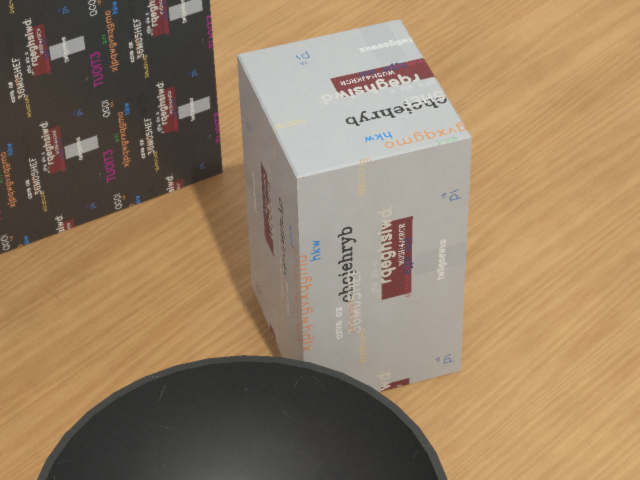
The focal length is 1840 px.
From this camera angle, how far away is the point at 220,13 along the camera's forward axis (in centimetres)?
90.6

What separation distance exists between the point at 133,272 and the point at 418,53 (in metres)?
0.17

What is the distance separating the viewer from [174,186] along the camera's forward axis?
0.81 m

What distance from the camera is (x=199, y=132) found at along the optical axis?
79.7 cm

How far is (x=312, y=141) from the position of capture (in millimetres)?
646

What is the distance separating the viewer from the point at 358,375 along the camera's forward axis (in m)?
0.71

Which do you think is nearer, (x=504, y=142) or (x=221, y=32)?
(x=504, y=142)

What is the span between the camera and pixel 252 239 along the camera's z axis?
0.74 metres

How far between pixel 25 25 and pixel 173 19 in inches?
2.56

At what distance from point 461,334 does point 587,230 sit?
10.2 cm

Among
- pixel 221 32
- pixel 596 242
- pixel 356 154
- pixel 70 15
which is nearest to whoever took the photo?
pixel 356 154

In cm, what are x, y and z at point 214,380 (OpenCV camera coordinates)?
(-3.8, 5.1, 66.6)

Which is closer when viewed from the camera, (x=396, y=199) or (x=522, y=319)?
(x=396, y=199)

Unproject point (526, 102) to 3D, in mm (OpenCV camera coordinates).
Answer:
(95, -64, 852)

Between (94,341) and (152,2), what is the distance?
0.14 metres

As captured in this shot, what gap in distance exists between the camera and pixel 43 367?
738mm

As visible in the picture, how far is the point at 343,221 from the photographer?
2.147 feet
